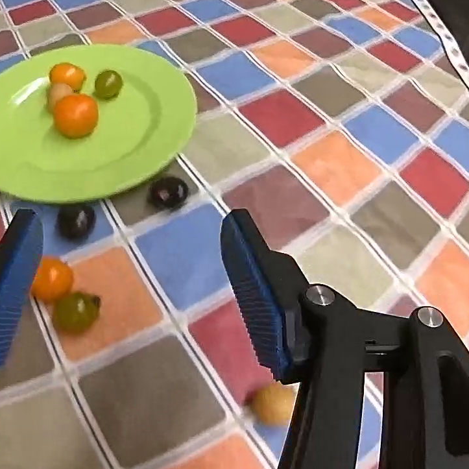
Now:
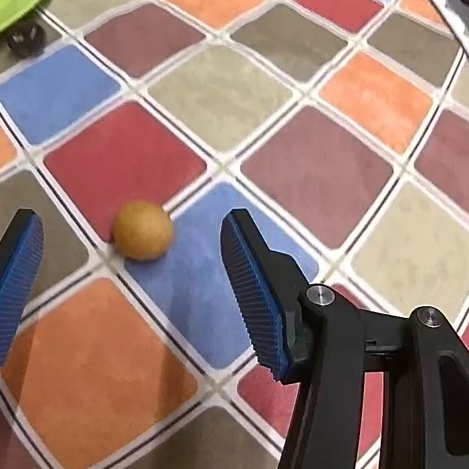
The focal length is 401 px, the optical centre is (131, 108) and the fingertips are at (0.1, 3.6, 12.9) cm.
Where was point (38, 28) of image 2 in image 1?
[182, 184]
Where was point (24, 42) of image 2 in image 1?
[169, 199]
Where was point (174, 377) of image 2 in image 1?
out of view
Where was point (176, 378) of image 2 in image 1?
out of view
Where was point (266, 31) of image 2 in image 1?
[379, 215]
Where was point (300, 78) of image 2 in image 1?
[401, 266]
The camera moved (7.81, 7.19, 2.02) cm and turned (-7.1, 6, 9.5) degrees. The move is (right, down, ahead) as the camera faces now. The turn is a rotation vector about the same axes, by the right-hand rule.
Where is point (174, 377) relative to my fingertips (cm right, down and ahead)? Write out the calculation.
In image 1: out of view, so can't triangulate
Depth ≈ 13.2 cm
Right of the camera ≈ 1.7 cm
Down from the camera ≈ 10.6 cm
Offset = (right, down, depth) - fingertips = (1.7, 10.6, 13.2) - (0.1, 3.6, 12.9) = (1.6, 7.0, 0.3) cm
Between the fingers? no
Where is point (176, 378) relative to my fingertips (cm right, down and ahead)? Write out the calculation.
In image 1: out of view, so can't triangulate
Depth ≈ 13.2 cm
Right of the camera ≈ 1.8 cm
Down from the camera ≈ 10.7 cm
Offset = (right, down, depth) - fingertips = (1.8, 10.7, 13.2) - (0.1, 3.6, 12.9) = (1.7, 7.1, 0.3) cm
Between the fingers? no
